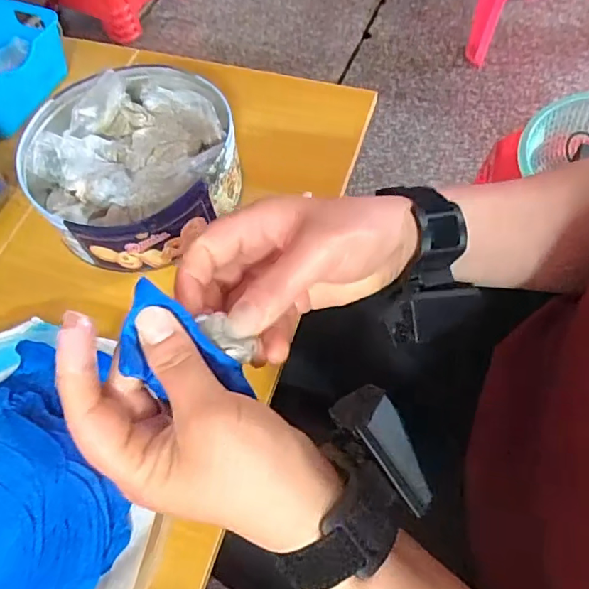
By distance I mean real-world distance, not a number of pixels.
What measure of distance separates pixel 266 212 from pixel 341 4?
1.255m

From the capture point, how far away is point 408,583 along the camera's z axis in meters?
0.256

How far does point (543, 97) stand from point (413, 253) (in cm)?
103.4

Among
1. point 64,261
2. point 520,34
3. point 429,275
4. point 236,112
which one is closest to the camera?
point 429,275

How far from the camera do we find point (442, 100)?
116.0 cm

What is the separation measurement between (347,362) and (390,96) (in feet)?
2.807

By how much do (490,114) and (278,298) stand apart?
1037 mm

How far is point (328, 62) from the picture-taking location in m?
1.247

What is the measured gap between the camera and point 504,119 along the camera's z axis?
3.681 feet

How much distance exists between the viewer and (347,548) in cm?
24.0

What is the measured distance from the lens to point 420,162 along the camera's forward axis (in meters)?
1.094

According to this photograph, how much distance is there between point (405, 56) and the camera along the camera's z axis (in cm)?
122.2

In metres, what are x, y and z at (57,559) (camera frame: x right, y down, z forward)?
(-0.159, 0.176, 0.357)

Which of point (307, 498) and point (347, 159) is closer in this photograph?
point (307, 498)

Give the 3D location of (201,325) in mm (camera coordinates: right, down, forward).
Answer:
(-47, 15, 268)

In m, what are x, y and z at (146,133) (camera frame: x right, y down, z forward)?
(-0.142, -0.154, 0.496)

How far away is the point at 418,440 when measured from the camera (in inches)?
19.40

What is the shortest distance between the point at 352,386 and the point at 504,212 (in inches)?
9.12

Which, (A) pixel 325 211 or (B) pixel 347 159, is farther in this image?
(B) pixel 347 159

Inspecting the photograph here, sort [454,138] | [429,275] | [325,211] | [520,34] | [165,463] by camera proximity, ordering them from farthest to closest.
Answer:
[520,34]
[454,138]
[429,275]
[325,211]
[165,463]

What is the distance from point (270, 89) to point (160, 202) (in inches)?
7.87

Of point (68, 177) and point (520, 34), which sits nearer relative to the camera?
point (68, 177)

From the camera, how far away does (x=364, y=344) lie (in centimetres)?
49.7
